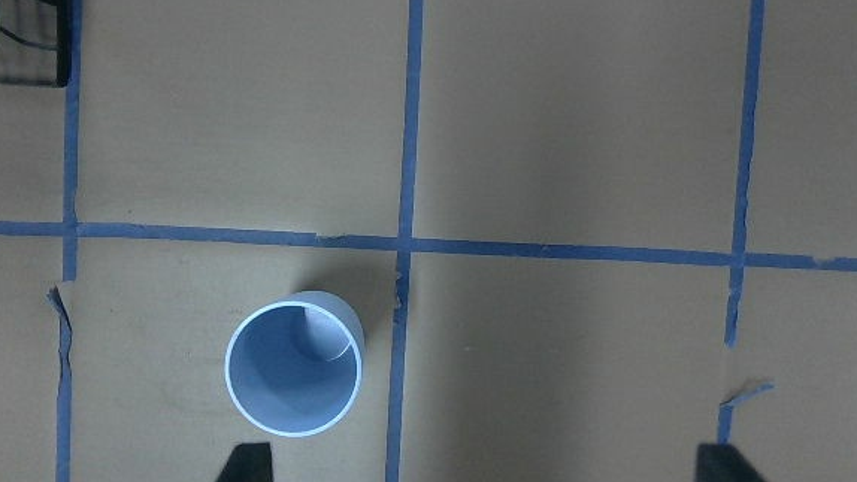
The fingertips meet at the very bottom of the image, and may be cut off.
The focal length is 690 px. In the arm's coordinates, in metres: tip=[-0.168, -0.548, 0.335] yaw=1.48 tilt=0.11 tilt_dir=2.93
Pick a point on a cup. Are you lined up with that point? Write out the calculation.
Cup: at (293, 357)
Spot straight below the gripper: (440, 290)
Error right in the image ≈ -0.105 m
Error up in the image ≈ -0.045 m
Image right, in the arm's axes = (cos(yaw), sin(yaw)) = (cos(1.48), sin(1.48)) = (0.091, 0.996)
Image up, in the arm's axes = (-sin(yaw), cos(yaw)) = (-0.996, 0.091)
Move = error right × image right + error up × image up = -0.105 × (0.091, 0.996) + (-0.045) × (-0.996, 0.091) = (0.035, -0.109) m
Target = tip + move = (-0.168, -0.548) + (0.035, -0.109) = (-0.133, -0.657) m
Distance to move = √(0.035² + (-0.109)²) = 0.114 m
Lined up (within 0.02 m)? 0.114 ≥ 0.02, so no
